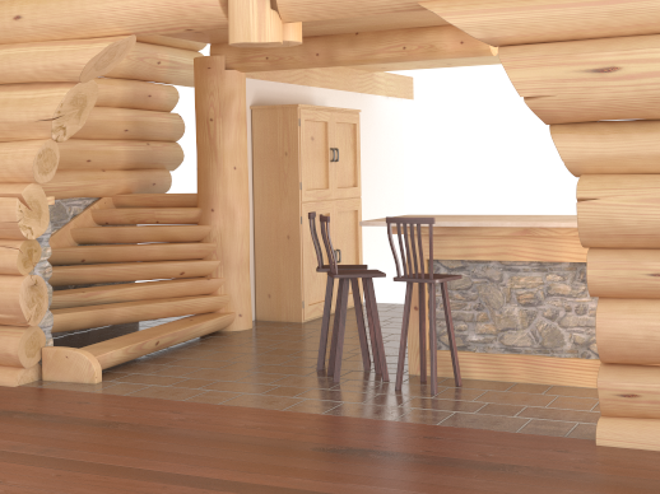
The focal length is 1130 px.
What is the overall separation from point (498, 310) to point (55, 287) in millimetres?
4741

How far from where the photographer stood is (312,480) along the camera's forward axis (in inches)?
247

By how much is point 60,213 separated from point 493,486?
21.8 feet

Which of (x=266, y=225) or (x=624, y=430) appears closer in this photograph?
(x=624, y=430)

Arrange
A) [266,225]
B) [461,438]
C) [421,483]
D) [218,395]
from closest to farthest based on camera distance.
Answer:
1. [421,483]
2. [461,438]
3. [218,395]
4. [266,225]

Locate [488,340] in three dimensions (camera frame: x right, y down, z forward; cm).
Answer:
(124, 73, 918)

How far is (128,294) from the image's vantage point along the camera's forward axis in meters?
11.0

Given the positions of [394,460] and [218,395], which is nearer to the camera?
[394,460]

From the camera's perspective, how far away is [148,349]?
10.1 metres

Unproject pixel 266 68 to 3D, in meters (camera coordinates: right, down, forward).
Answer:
(-0.65, -1.86, 11.66)

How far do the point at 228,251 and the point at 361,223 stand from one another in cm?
290

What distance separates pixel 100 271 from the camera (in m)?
11.1

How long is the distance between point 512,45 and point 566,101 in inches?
22.8

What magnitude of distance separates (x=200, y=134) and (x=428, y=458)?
5997mm

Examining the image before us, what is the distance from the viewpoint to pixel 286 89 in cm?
1344

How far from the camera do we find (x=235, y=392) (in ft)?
28.5

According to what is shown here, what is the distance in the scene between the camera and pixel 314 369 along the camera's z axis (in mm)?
9639

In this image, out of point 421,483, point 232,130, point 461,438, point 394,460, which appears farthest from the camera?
point 232,130

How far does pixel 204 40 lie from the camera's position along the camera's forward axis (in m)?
11.4

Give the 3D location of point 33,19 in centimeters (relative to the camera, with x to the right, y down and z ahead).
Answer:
(-233, -179, 865)

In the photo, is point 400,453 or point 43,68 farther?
point 43,68

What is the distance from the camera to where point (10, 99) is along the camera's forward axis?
8.91 metres

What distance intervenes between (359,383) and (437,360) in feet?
2.34
